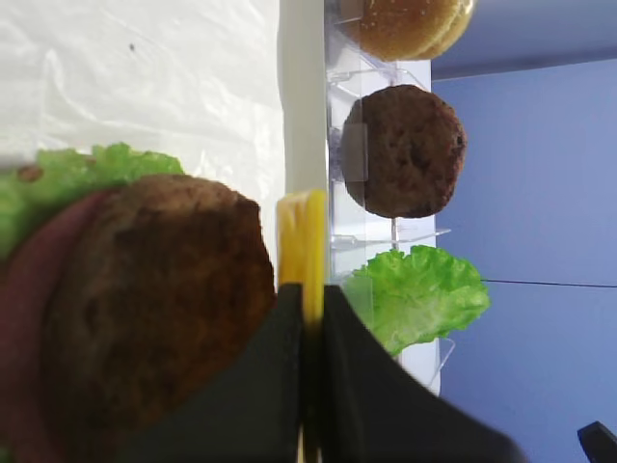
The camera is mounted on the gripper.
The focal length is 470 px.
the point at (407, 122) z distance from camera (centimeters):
31.2
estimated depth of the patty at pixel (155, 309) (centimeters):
12.8
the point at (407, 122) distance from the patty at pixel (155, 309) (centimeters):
22.8
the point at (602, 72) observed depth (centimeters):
84.6
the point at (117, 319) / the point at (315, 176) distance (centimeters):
17.4
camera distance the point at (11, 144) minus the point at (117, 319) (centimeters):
2.2
